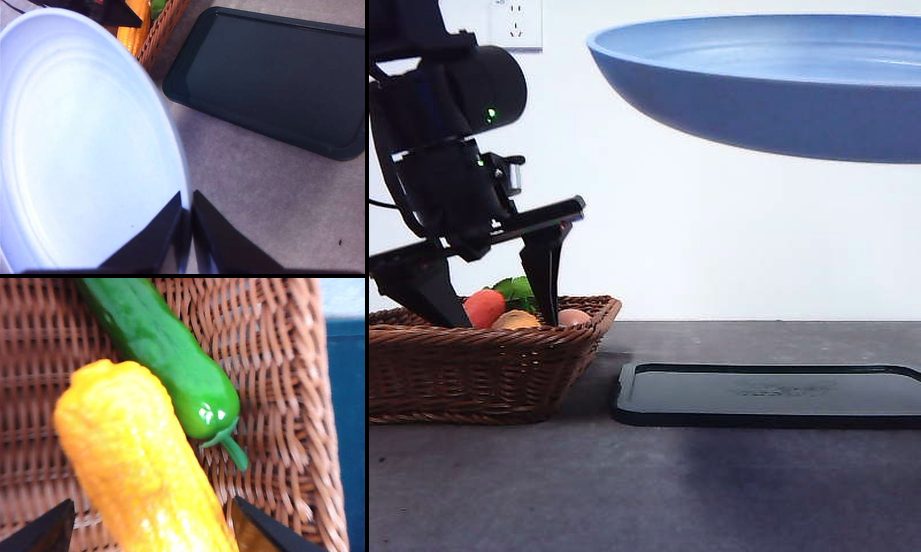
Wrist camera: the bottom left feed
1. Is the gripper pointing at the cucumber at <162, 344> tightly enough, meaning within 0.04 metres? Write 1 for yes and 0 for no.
0
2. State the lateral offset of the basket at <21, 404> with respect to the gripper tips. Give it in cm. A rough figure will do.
Left 7 centimetres.
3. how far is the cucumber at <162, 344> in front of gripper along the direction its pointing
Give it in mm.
36 millimetres.
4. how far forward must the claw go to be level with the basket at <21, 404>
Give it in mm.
39 millimetres.
